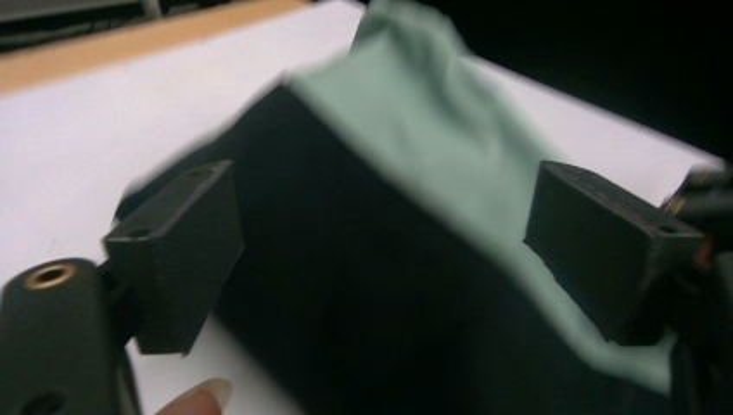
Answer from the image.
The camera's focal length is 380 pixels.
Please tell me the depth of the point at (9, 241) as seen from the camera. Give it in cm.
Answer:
19 cm
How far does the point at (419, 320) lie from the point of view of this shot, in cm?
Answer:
18 cm
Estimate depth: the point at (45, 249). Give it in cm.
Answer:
19 cm
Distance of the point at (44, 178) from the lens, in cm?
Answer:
22 cm
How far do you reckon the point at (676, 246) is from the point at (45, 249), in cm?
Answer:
25 cm
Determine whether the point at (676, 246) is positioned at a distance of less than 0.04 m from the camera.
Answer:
No
